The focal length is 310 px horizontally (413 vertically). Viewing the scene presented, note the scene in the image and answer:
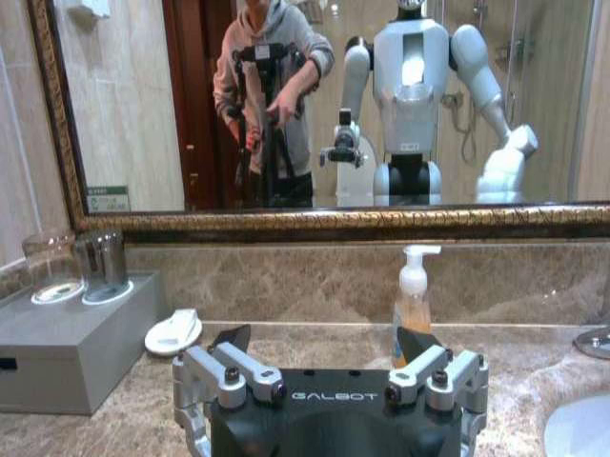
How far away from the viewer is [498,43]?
2188 millimetres

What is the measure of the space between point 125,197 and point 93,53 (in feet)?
1.16

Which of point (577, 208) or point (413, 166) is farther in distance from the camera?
point (413, 166)

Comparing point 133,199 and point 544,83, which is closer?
point 133,199

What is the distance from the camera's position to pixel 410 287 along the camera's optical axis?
407 mm

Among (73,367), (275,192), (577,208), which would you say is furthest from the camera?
(275,192)

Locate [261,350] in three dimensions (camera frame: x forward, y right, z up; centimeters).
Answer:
(48.2, -7.4, -14.2)

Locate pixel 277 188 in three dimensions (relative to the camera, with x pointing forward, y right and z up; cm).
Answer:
(137.2, -13.9, 14.2)

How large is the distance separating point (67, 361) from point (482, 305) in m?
0.59

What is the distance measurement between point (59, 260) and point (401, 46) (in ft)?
3.14

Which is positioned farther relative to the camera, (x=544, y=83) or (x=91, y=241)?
(x=544, y=83)

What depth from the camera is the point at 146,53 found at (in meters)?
0.88

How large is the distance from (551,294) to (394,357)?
269 mm

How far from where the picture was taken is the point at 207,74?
5.090ft

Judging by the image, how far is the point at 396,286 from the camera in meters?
0.50

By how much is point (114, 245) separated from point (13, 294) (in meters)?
0.18

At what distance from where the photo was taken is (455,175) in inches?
83.99

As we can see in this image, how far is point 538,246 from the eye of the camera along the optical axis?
1.546ft

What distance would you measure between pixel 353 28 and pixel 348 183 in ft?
2.71

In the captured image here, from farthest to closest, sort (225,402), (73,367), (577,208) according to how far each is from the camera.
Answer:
(577,208), (73,367), (225,402)

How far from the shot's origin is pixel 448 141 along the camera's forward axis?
2087 mm

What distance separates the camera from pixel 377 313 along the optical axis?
51.5 centimetres

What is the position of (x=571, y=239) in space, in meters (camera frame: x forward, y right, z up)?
(0.465, 0.399, -0.011)
